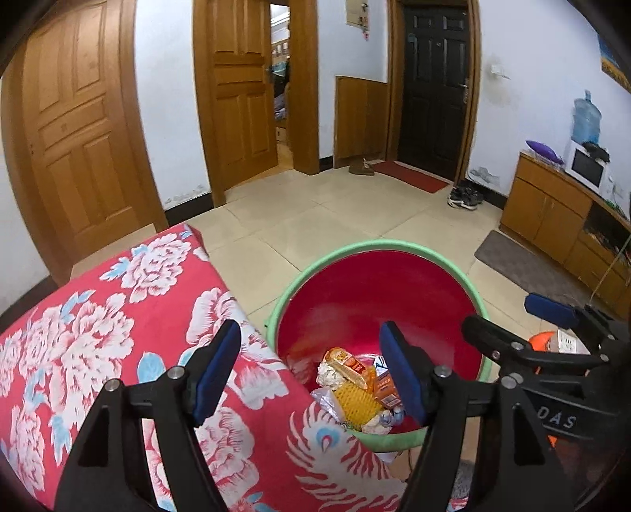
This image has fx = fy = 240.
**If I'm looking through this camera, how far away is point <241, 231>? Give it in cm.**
134 centimeters

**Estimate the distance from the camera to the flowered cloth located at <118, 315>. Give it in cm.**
20 centimeters

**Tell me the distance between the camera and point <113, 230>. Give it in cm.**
126 centimeters

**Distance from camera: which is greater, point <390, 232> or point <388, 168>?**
point <388, 168>

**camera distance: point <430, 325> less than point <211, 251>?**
yep

